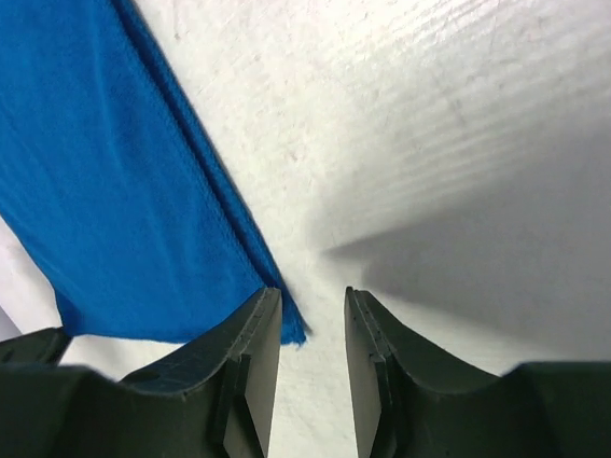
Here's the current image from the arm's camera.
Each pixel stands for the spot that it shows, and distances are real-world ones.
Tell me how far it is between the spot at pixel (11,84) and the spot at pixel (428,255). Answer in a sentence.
The straight-line distance between the spot at pixel (11,84) and the spot at pixel (428,255) is 25 centimetres.
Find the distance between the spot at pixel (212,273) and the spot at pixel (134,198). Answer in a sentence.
distance from the spot at pixel (212,273) to the spot at pixel (134,198) is roughly 6 centimetres
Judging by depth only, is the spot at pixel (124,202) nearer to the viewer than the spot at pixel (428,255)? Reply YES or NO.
NO.
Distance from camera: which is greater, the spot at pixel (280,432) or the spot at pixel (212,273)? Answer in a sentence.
Checking the spot at pixel (280,432) against the spot at pixel (212,273), the farther from the camera turns out to be the spot at pixel (280,432).
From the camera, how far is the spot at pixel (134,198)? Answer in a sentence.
The distance from the camera to the spot at pixel (134,198) comes out to 22 centimetres.
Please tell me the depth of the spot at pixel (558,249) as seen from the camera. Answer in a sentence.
The spot at pixel (558,249) appears at a camera distance of 11 centimetres.
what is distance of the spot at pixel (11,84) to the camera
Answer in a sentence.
As far as I can tell, the spot at pixel (11,84) is 24 centimetres from the camera.
